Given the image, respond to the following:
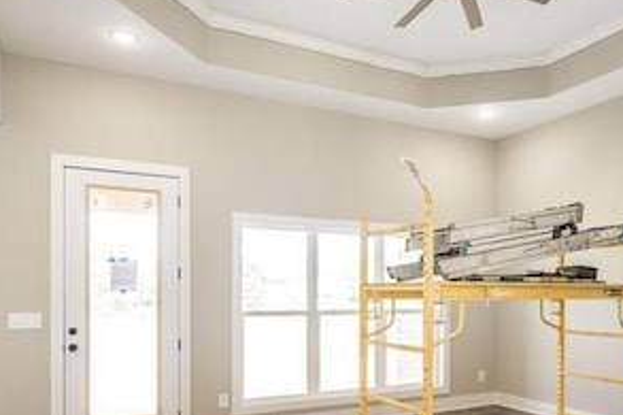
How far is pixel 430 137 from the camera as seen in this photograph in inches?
261

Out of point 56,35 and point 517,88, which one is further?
point 517,88

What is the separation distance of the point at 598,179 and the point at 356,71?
2.67 meters

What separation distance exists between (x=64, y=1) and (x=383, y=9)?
7.44ft

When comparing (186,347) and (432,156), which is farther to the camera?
(432,156)

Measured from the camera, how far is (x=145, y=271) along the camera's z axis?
17.3 feet

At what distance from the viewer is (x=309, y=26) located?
5252 mm

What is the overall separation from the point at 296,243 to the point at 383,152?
1.43 meters

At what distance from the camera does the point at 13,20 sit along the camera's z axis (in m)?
4.55

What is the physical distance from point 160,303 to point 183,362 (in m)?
0.57

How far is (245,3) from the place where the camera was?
4.93m

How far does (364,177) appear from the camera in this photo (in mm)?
6211

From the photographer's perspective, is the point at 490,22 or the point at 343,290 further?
the point at 343,290

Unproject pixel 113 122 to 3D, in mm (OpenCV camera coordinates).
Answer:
(-1636, -679, 5365)

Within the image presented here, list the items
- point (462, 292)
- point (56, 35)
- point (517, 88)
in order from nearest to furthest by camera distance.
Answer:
1. point (462, 292)
2. point (56, 35)
3. point (517, 88)

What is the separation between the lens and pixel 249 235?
18.8 feet

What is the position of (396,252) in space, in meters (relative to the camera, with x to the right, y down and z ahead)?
(0.99, 0.52, 6.31)

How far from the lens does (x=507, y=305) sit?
21.8 ft

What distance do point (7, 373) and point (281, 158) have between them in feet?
9.80

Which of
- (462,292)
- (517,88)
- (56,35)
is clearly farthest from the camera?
(517,88)

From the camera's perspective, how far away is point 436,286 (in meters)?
2.92

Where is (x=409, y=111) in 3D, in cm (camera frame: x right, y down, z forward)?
(107, -98, 607)

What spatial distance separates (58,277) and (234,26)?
2566 mm
